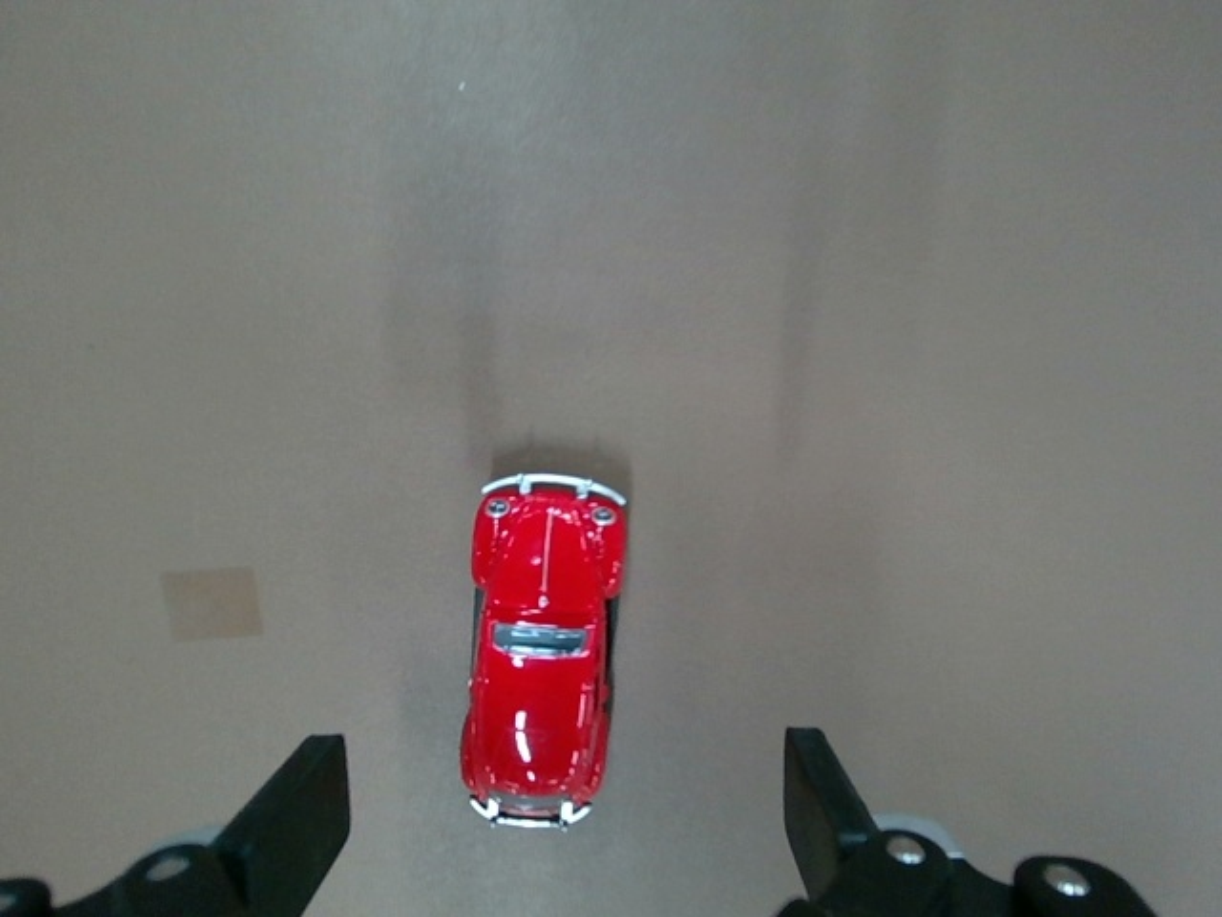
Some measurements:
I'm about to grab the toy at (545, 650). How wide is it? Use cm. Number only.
4.0
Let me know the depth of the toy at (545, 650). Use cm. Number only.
20.9
